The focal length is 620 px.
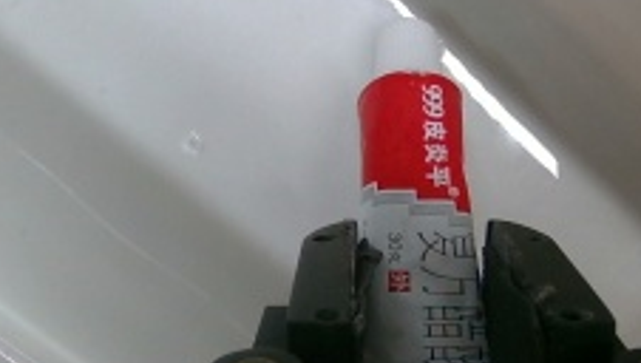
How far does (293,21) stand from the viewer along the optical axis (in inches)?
5.74

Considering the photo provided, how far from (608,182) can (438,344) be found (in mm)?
76

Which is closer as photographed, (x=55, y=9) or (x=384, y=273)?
(x=384, y=273)

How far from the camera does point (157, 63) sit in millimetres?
150

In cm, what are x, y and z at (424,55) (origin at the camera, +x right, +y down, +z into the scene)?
(1.9, -2.3, 11.4)

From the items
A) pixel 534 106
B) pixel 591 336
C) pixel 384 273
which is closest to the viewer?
pixel 591 336

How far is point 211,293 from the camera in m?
0.156

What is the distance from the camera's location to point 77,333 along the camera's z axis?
160 mm

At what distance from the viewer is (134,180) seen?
0.154 meters

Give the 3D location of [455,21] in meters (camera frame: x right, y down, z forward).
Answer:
(0.031, -0.036, 0.142)

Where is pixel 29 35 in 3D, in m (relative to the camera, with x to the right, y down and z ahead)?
(-0.067, -0.033, 0.152)

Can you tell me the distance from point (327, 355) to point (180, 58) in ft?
0.311

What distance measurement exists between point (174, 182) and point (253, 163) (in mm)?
20

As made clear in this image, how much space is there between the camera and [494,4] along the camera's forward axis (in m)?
0.141

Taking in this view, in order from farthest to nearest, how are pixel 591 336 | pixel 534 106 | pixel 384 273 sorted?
pixel 534 106 > pixel 384 273 > pixel 591 336

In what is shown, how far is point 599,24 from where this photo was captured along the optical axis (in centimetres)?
13.9

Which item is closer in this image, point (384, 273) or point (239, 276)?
point (384, 273)

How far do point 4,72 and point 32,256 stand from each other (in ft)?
0.146

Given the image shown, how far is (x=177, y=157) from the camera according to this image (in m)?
0.152

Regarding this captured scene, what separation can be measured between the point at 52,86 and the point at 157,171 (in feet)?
0.101

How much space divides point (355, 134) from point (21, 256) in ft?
0.292

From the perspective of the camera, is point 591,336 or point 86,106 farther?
point 86,106

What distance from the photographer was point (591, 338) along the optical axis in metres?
0.071
